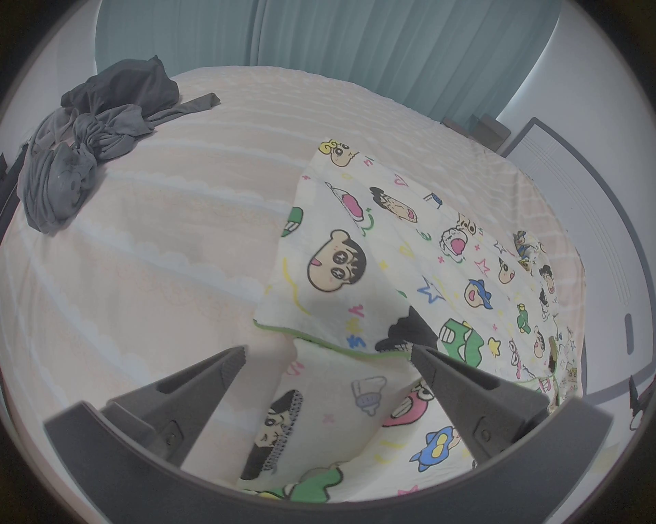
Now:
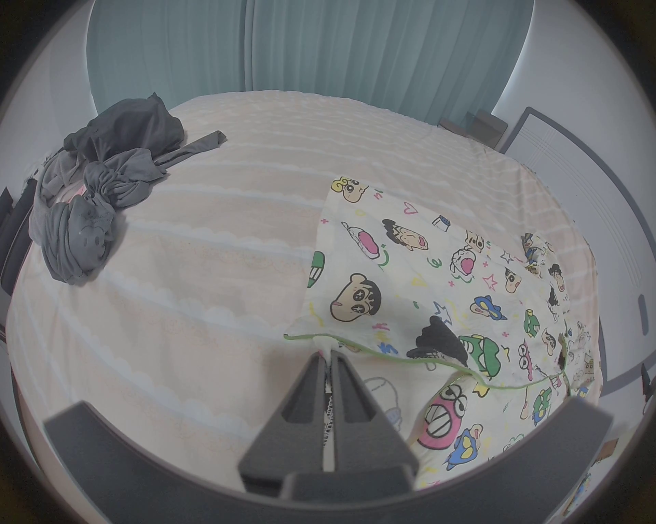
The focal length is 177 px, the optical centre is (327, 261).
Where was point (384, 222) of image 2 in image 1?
[372, 189]
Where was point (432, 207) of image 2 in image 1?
[425, 185]
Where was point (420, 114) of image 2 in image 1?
[424, 110]
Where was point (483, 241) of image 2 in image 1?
[476, 226]
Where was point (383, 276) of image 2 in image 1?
[367, 239]
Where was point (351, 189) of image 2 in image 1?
[339, 153]
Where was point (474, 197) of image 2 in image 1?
[469, 188]
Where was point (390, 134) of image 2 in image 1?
[390, 118]
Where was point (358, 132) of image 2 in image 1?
[357, 111]
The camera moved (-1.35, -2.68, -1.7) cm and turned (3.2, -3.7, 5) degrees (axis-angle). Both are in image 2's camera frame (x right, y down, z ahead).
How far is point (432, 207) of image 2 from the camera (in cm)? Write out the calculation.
Same point in image 1: (425, 185)
Lens distortion: too large to triangulate
Estimated depth ≈ 23.8 cm
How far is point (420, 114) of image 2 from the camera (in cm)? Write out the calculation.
Same point in image 1: (424, 110)
Lens distortion: too large to triangulate
Estimated depth ≈ 94.9 cm
